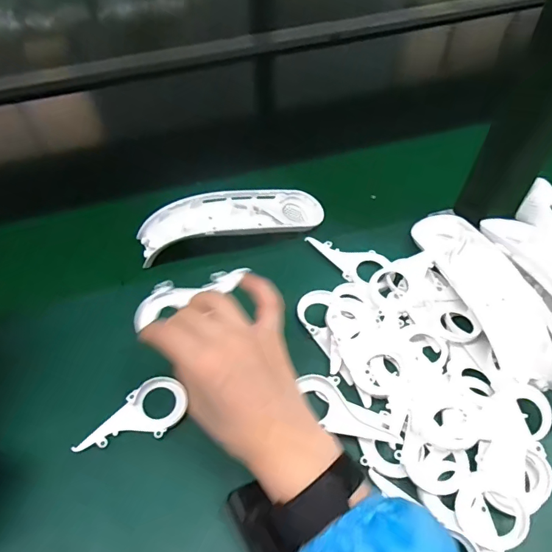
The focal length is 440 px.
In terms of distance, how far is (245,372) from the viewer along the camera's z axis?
270mm

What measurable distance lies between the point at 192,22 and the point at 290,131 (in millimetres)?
624

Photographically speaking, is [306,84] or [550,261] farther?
[306,84]

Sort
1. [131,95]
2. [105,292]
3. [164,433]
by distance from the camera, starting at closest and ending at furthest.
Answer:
[164,433]
[105,292]
[131,95]

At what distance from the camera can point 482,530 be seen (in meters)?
0.298

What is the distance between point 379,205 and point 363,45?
77.6 centimetres

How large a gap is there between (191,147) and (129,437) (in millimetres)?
963

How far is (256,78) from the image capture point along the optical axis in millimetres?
1227

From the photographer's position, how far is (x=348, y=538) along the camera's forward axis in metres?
0.241

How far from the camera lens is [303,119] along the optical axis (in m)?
1.256

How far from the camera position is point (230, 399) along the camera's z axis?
0.264m

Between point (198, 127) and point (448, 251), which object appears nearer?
point (448, 251)

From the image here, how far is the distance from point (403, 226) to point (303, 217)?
4.25 inches

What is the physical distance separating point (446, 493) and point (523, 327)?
0.148m

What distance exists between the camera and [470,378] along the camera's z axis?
0.363 meters

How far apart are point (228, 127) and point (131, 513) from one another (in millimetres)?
1079

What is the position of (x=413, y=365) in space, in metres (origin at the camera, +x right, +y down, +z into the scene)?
(0.115, 0.075, 0.372)

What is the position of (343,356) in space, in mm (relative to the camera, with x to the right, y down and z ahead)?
(58, 70, 378)

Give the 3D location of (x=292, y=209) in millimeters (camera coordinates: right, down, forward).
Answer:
(18, -73, 498)

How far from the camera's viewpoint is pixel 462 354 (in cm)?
37.7

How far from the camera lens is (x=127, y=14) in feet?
5.270

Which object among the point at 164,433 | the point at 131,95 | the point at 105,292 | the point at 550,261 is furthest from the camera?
the point at 131,95
